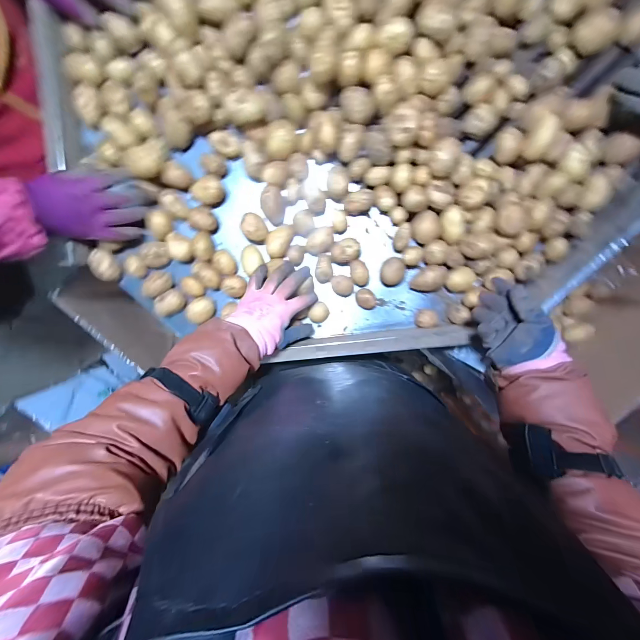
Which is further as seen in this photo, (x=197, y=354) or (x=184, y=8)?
(x=184, y=8)

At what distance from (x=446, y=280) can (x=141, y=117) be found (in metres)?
0.578

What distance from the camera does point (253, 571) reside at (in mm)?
129

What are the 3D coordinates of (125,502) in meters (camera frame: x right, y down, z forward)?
(-0.158, 0.149, 0.231)

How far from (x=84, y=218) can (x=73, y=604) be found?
1.626ft

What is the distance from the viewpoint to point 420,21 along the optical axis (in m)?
0.422

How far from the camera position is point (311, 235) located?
48.9cm

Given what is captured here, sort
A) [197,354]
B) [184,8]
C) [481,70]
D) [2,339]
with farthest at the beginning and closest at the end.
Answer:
[2,339] → [481,70] → [184,8] → [197,354]

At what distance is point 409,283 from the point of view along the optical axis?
52.4 centimetres

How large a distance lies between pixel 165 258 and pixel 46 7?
0.398m

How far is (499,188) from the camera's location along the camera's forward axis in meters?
0.467

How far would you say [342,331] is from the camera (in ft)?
1.768

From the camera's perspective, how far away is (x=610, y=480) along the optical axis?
303mm

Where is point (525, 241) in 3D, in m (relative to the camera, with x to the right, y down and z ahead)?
(0.344, -0.131, 0.476)

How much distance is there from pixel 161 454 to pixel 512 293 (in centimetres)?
47.7

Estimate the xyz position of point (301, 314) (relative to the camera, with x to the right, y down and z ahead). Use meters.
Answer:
(-0.034, -0.011, 0.520)

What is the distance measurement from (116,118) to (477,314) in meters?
0.650

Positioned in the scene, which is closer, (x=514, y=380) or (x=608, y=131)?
(x=514, y=380)

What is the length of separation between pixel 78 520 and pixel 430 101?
2.129 ft

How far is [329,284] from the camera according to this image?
0.524 m

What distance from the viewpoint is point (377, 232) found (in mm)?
512

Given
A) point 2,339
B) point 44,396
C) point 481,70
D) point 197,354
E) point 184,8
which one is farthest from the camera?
point 2,339

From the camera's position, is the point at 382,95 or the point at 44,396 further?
the point at 44,396
